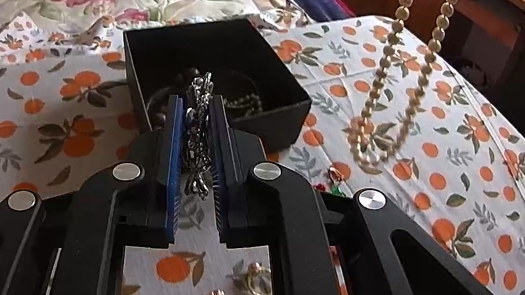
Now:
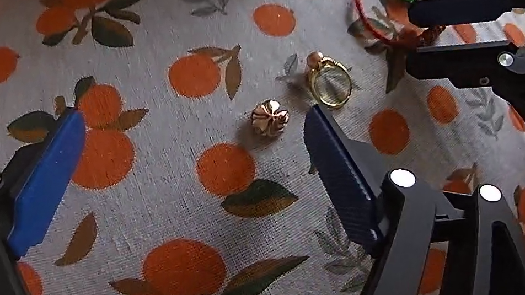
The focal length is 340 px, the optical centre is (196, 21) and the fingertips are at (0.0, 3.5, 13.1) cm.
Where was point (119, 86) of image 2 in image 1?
[124, 269]
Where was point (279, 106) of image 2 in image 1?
[224, 294]
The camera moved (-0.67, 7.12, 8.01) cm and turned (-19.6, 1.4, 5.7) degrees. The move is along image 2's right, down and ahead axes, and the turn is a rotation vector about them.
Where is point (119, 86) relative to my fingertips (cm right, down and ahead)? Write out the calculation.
Match in image 1: (124, 269)
Lens distortion: too large to triangulate
Depth ≈ 13.9 cm
Right of the camera = (x − centre x) × depth ÷ focal length = (119 − 196) × 13.9 ÷ 340 = -3.1 cm
Down from the camera = (y − centre y) × depth ÷ focal length = (86 − 21) × 13.9 ÷ 340 = 2.7 cm
From the fingertips = (right, down, depth) − fingertips = (-3.1, 2.7, 13.9) − (0.0, 3.5, 13.1) = (-3.1, -0.8, 0.8) cm
If I closed now, would that point be between the fingertips? maybe
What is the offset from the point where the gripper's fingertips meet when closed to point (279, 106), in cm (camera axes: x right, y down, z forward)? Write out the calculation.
Match in image 1: (224, 294)
Lens distortion: too large to triangulate
Depth ≈ 13.4 cm
Right of the camera ≈ 3.4 cm
Down from the camera ≈ 3.5 cm
From the fingertips = (right, down, depth) − fingertips = (3.4, 3.5, 13.4) − (0.0, 3.5, 13.1) = (3.4, 0.0, 0.3) cm
If I closed now, would that point be between the fingertips? maybe
